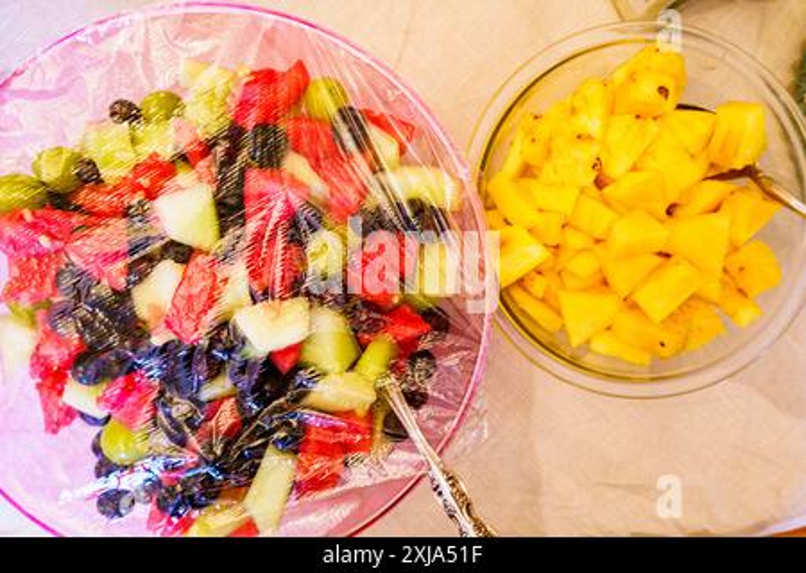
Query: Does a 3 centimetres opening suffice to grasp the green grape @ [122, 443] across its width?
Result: yes
